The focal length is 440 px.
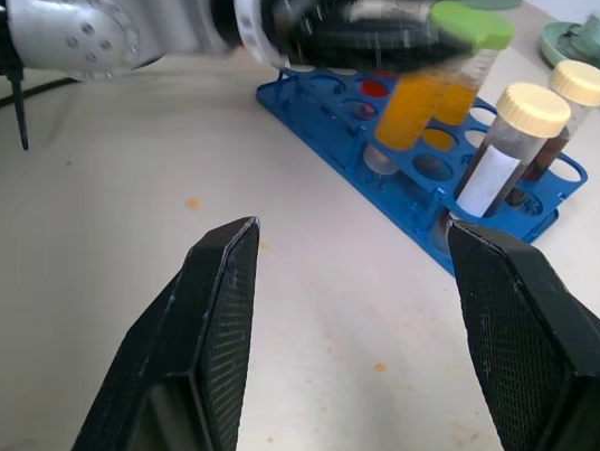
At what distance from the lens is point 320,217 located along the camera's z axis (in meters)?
0.294

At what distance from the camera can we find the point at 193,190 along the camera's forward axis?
28.7 cm

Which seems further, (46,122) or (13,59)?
(46,122)

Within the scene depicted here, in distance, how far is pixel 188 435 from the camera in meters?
0.065

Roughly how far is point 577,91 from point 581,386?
24.1cm

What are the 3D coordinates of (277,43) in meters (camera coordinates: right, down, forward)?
(-0.011, -0.089, 0.213)

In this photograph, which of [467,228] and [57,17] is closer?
[467,228]

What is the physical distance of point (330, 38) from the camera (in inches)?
7.67

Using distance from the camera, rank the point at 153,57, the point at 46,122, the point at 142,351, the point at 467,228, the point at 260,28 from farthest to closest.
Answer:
the point at 46,122 > the point at 153,57 > the point at 260,28 > the point at 467,228 > the point at 142,351

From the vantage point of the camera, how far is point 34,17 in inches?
8.80

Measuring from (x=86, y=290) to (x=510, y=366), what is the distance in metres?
0.213

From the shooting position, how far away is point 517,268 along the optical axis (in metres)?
0.073

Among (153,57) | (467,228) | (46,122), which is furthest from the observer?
(46,122)

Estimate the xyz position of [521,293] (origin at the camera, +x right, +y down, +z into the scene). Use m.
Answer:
(0.035, 0.011, 0.069)

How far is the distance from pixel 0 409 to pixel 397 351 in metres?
0.184

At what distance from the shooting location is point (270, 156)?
326mm

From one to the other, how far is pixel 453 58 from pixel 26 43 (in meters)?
0.218

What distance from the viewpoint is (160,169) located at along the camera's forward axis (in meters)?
0.294

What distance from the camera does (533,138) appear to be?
210mm

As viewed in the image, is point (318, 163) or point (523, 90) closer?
point (523, 90)

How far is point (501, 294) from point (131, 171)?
0.261 metres

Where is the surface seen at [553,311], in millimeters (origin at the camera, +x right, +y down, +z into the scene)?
(38, 13, 64)
